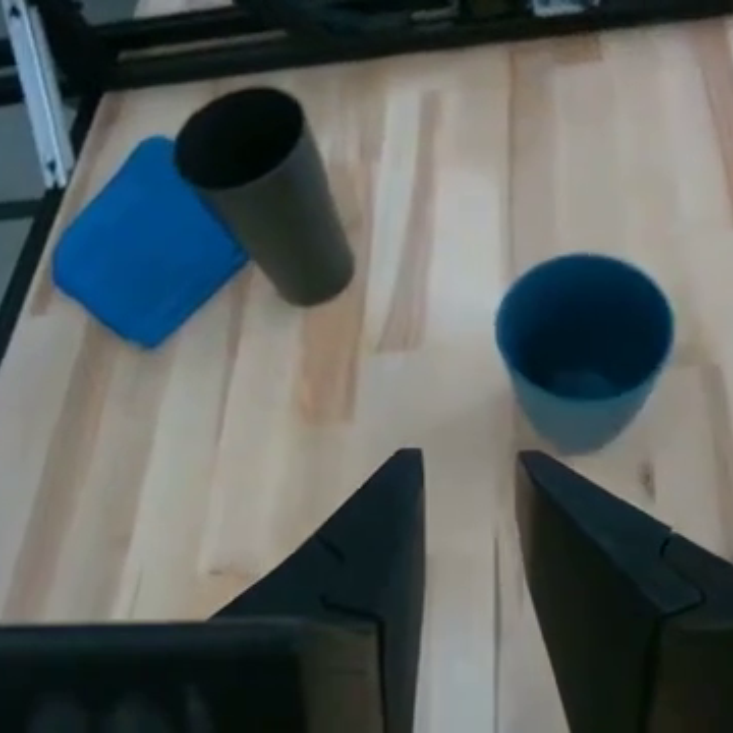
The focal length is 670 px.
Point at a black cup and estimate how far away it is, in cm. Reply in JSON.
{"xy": [255, 145], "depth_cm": 39.7}
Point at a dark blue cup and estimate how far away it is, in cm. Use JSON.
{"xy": [585, 316], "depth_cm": 35.4}
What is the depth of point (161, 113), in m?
0.581
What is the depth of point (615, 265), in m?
0.314
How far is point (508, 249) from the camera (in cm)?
45.1
